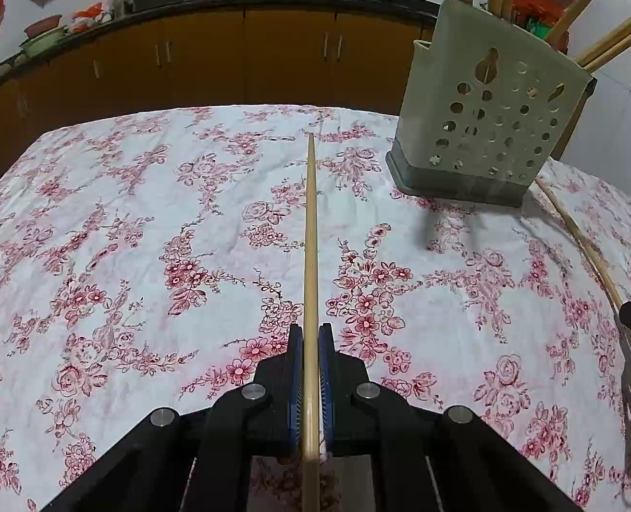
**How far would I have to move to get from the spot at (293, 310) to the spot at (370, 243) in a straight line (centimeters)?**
Approximately 6.4 centimeters.

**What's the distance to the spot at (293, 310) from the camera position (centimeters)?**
It's 14.1 centimeters away.

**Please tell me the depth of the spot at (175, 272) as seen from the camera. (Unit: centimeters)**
Roughly 14.8 centimeters from the viewpoint.

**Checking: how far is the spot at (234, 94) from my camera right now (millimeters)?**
Close to 1203 millimeters.

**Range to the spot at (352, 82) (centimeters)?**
That's 117.9 centimeters.

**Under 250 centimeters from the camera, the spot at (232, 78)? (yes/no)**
yes

